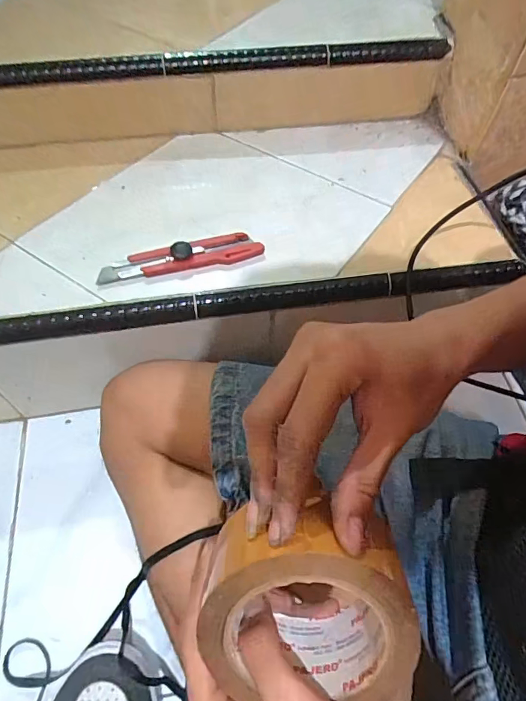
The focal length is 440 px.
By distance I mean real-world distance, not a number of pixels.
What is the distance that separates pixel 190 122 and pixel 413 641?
1.923ft

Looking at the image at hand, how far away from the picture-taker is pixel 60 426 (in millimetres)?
516

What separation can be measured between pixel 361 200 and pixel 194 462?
35.6 centimetres

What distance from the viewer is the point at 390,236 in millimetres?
480

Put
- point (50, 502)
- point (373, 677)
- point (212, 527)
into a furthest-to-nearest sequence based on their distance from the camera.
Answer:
point (50, 502)
point (212, 527)
point (373, 677)

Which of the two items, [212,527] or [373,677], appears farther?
[212,527]

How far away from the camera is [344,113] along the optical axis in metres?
0.592

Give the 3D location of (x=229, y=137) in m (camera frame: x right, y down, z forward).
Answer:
(-0.045, -0.282, 0.580)

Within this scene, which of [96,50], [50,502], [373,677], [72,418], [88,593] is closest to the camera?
[373,677]

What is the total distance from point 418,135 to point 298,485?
57.8 cm

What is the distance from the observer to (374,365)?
0.201m

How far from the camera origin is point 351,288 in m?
0.448

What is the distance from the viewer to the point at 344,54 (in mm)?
541

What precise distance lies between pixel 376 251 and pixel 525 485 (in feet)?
0.852

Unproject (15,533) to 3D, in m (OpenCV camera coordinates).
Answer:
(-0.256, 0.189, 0.452)

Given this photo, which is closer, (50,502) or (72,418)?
(50,502)

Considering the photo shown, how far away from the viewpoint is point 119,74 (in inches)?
20.04

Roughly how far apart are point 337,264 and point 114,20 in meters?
0.431

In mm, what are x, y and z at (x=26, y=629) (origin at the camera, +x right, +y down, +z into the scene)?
(-221, 261, 409)

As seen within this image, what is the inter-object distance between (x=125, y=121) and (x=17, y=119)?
12.5 cm

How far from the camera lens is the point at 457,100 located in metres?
0.559

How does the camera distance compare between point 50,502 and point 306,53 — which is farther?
point 306,53

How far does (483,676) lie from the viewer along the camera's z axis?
0.271m
